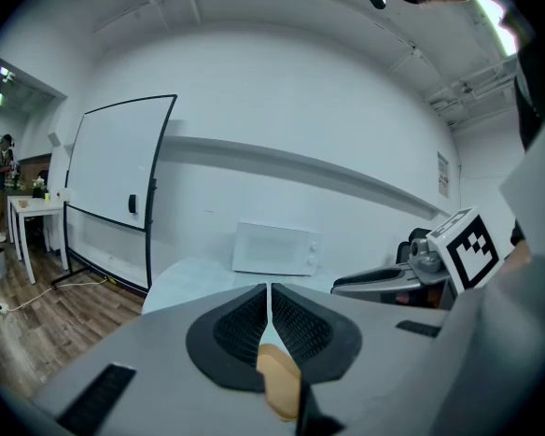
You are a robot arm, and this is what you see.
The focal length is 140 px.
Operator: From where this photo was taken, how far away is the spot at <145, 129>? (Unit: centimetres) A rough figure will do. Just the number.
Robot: 60
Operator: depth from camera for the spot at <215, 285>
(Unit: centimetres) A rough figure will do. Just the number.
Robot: 51
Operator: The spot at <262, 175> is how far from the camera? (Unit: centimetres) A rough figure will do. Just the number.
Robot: 100
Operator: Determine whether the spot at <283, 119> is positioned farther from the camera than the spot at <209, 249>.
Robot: No
